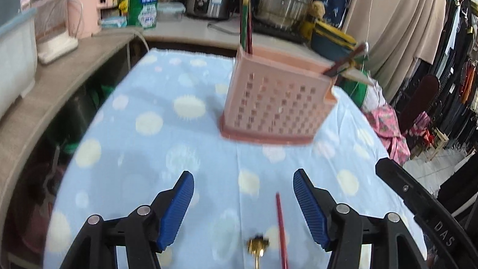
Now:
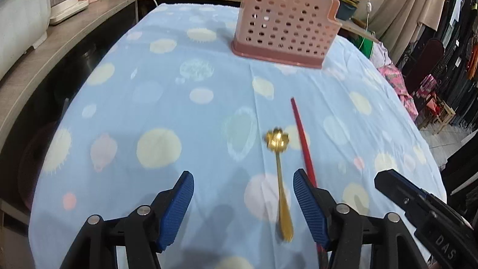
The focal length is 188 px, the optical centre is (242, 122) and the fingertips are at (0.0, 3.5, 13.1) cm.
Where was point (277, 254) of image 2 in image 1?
out of view
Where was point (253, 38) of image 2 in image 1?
[242, 123]
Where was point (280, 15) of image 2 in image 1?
[272, 99]
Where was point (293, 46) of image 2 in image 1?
[283, 128]
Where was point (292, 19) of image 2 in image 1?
[285, 103]
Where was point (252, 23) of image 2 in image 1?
[241, 108]
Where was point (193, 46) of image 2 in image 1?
[180, 126]
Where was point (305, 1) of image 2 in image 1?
[301, 84]
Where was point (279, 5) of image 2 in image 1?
[271, 90]
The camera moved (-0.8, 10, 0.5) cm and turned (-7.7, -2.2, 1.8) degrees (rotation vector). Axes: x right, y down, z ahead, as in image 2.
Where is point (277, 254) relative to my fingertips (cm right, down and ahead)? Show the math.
Same point in image 1: out of view, so can't triangulate
Depth ≈ 12.8 cm
Right of the camera ≈ 2.9 cm
Down from the camera ≈ 11.1 cm
From the fingertips = (right, down, depth) − fingertips = (2.9, 11.1, 12.8) − (0.0, 3.5, 13.1) = (2.9, 7.6, -0.3) cm
If I closed now, would that point be between the fingertips? no
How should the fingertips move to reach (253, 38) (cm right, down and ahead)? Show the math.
Same point in image 1: (242, 123)
Lens distortion: too large to triangulate
Depth ≈ 28.8 cm
Right of the camera ≈ 1.8 cm
Down from the camera ≈ -13.8 cm
From the fingertips = (right, down, depth) − fingertips = (1.8, -13.8, 28.8) − (0.0, 3.5, 13.1) = (1.8, -17.3, 15.7) cm
If I closed now, would that point be between the fingertips? no
